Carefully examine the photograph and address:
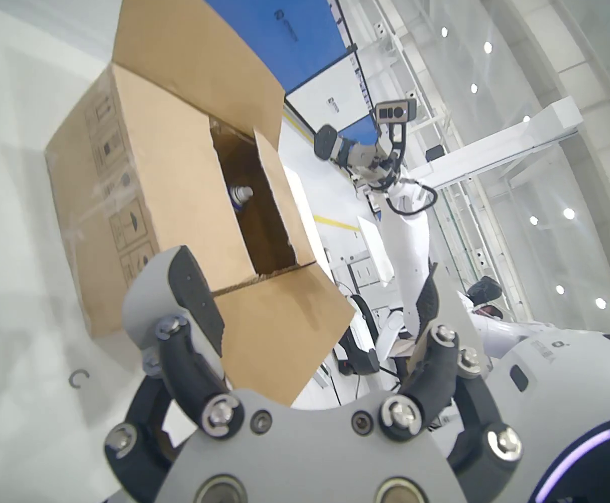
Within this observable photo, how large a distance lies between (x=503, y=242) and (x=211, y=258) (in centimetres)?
697.2

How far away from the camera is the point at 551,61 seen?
316.9 cm

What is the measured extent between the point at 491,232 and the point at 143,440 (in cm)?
702.2

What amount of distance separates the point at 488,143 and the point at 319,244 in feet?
17.29

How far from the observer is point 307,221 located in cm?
96.1

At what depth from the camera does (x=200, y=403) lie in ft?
0.21

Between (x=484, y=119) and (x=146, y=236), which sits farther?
(x=484, y=119)

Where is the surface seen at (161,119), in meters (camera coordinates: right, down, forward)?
(-0.146, -0.134, 0.242)

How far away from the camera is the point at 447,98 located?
17.394ft

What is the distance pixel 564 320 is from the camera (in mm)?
4668

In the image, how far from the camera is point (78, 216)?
244 millimetres

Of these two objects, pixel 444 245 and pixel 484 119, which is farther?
pixel 444 245

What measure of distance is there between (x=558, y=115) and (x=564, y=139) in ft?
1.91

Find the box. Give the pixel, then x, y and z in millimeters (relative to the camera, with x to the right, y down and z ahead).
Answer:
(136, 179), at (-141, -60, 200)

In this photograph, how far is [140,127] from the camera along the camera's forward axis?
214 mm

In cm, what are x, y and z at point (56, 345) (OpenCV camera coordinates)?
(-25.2, 9.5, 23.2)

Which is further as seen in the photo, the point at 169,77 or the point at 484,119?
the point at 484,119

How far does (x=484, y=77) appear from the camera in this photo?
4.58 m
